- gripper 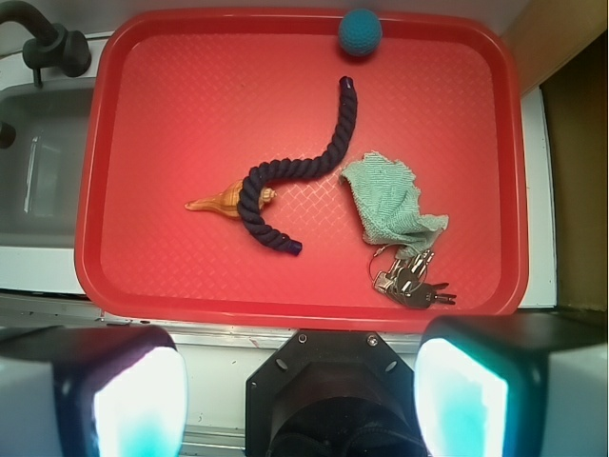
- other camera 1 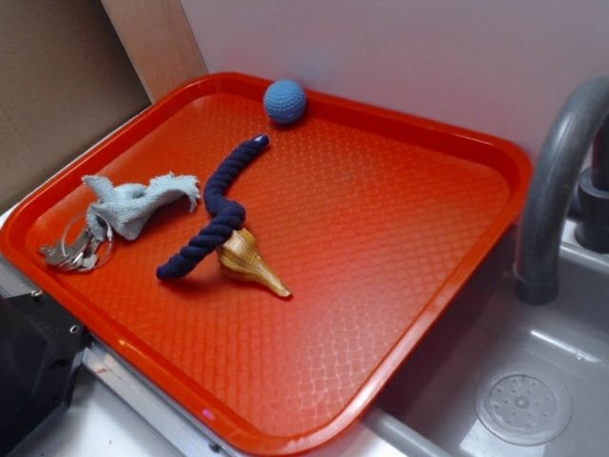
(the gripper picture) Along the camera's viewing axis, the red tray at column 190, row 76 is 31 centimeters out.
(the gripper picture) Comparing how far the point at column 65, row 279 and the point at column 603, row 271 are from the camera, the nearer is the point at column 603, row 271.
